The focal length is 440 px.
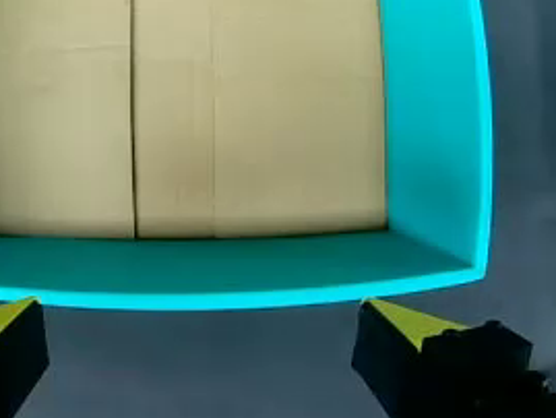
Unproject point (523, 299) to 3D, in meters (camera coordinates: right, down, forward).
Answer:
(0.273, 0.107, 0.422)

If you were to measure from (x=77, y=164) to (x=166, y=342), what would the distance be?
0.553 ft

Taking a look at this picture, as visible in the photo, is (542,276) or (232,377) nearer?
(232,377)

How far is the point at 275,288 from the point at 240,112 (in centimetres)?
16.3

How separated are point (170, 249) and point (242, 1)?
204 millimetres

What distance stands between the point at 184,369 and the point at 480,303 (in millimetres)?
293

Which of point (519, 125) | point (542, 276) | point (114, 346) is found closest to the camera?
point (114, 346)

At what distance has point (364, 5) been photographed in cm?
34.4

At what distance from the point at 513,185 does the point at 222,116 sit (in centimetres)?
29.6

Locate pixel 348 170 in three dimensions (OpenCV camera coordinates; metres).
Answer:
(0.059, -0.030, 0.359)

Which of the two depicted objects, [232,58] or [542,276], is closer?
[232,58]

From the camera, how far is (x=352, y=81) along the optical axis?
1.151ft

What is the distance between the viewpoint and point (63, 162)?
1.036ft

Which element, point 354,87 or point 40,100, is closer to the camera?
point 40,100

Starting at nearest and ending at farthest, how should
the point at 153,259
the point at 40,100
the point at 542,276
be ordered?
1. the point at 153,259
2. the point at 40,100
3. the point at 542,276

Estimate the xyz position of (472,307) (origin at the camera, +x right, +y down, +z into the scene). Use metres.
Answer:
(0.199, 0.104, 0.408)

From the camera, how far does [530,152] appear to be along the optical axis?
39.7 centimetres

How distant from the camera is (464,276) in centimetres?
24.0

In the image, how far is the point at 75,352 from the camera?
1.137ft

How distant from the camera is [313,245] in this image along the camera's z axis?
32.6 cm

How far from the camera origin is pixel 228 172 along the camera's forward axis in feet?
1.121

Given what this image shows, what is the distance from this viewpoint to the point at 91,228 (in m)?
0.327

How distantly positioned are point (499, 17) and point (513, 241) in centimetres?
22.3
